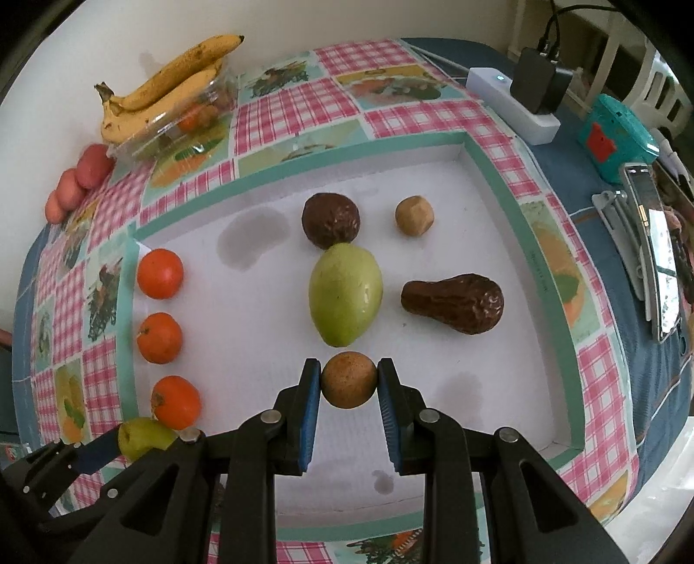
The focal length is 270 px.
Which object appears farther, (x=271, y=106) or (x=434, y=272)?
(x=271, y=106)

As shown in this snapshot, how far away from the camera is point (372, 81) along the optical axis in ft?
0.738

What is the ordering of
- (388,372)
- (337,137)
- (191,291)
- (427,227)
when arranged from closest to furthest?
(388,372), (427,227), (191,291), (337,137)

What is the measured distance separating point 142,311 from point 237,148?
6.71 inches

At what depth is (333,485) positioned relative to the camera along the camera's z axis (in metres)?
0.129

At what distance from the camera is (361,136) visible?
193 millimetres

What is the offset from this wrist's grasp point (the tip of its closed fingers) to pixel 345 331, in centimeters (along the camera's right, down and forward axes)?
(-0.2, -2.1, -0.3)

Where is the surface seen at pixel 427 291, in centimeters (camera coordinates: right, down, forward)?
(4.2, -0.4, 13.3)

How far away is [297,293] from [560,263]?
0.191 meters

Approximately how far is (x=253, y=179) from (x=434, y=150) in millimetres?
134

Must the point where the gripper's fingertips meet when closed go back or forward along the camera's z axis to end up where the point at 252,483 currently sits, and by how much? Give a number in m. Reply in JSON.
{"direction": "back", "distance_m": 0.079}

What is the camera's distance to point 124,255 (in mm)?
164

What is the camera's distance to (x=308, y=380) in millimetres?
99

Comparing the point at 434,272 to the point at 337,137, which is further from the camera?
the point at 337,137

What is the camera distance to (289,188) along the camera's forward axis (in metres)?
0.183

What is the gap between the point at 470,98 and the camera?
0.193m

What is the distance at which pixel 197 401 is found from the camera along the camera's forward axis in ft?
0.462

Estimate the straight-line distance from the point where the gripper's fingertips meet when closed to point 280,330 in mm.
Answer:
53

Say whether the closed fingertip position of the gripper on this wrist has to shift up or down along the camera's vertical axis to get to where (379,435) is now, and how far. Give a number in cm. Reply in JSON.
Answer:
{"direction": "down", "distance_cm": 4.0}

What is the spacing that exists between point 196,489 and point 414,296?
0.126 m

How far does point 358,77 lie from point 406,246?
0.784 ft

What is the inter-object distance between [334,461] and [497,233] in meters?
0.180

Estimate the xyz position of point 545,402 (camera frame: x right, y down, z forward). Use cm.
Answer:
(12.7, 6.6, 12.4)

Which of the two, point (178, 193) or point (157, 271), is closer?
point (157, 271)

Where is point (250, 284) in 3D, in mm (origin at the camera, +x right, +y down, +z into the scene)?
(-64, -9, 170)

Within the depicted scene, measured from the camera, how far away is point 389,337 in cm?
14.9

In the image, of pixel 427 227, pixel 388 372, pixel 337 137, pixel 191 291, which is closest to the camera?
pixel 388 372
